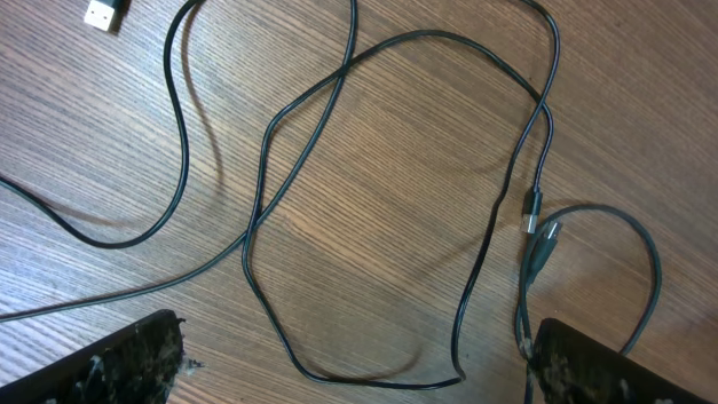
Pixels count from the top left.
Distance from camera to pixel (310,290): does it exceed 49 cm? Reply YES or NO.
Answer: NO
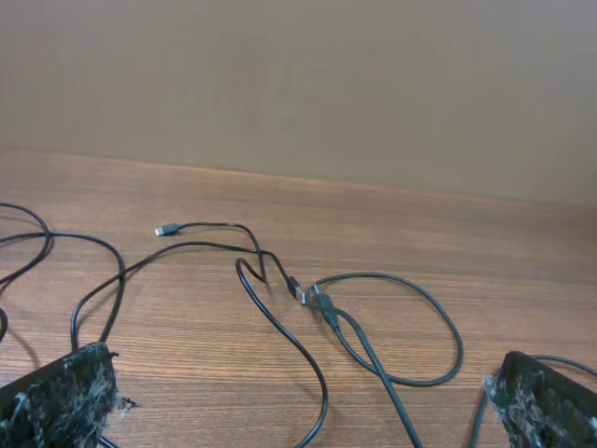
Distance from camera to pixel (39,407): does it exceed 4.4 cm? Reply YES or NO.
Answer: YES
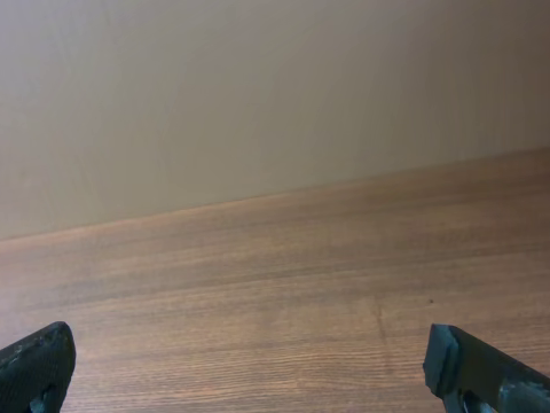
Distance from camera to the plain wall at (260,93): does it exceed 90 cm? Reply YES or NO.
Answer: NO
